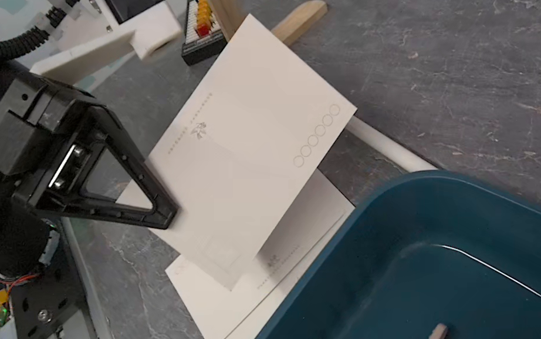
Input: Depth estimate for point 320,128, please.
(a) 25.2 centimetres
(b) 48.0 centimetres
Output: (a) 25.2 centimetres
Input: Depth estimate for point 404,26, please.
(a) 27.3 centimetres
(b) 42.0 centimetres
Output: (b) 42.0 centimetres
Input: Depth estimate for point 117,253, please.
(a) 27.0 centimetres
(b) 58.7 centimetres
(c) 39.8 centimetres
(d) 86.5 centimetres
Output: (c) 39.8 centimetres
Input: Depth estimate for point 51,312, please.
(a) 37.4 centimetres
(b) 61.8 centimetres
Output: (a) 37.4 centimetres
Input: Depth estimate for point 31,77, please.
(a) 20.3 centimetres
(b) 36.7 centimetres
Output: (a) 20.3 centimetres
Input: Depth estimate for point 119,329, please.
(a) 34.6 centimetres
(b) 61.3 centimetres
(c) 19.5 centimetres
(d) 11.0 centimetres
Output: (a) 34.6 centimetres
